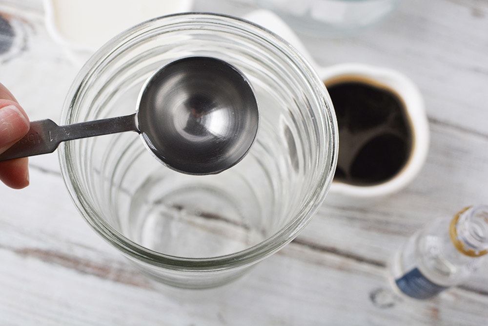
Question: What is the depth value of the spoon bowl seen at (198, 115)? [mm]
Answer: I'd say 265mm.

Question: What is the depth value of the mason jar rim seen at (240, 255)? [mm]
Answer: I'd say 240mm.

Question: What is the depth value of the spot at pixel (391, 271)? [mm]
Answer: I'd say 347mm.

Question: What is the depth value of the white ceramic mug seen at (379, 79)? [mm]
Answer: I'd say 346mm.

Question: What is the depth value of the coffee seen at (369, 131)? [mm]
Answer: I'd say 350mm.

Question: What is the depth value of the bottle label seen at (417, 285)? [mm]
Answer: I'd say 328mm.

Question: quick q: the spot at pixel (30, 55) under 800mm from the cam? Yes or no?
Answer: yes

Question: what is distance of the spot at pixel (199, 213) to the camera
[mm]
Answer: It's roughly 340mm from the lens.

